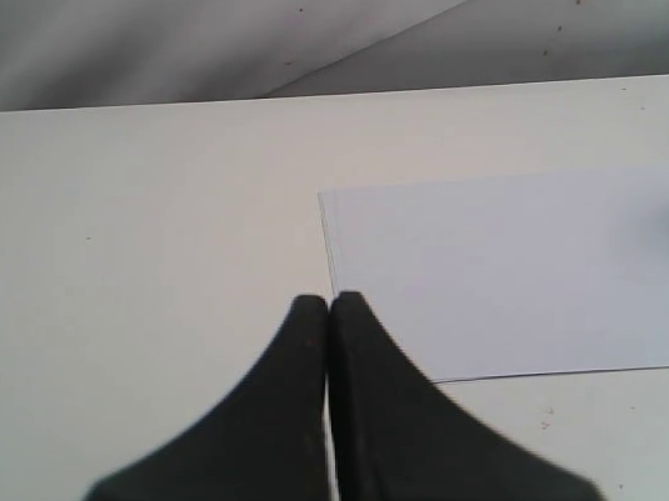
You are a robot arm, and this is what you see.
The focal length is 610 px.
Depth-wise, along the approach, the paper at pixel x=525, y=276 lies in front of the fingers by 29.9 cm.
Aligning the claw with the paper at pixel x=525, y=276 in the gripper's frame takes 14.6 cm right and 13.9 cm down.
